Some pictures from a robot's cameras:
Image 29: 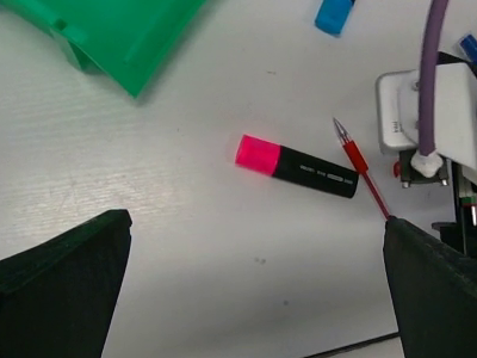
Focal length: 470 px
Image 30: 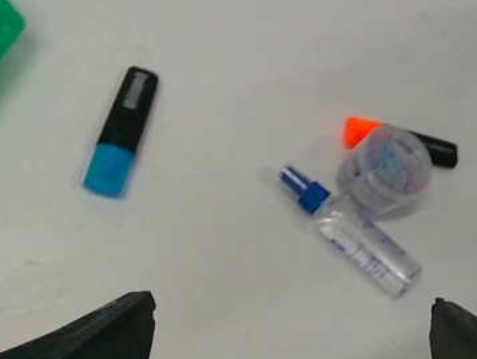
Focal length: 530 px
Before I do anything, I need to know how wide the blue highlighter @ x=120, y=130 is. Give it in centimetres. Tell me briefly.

Looks like 2.6 centimetres.

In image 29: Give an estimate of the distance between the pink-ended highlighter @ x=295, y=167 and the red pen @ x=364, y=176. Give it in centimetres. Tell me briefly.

6.6 centimetres or so.

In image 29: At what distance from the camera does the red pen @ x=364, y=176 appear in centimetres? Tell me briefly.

40.8 centimetres or so.

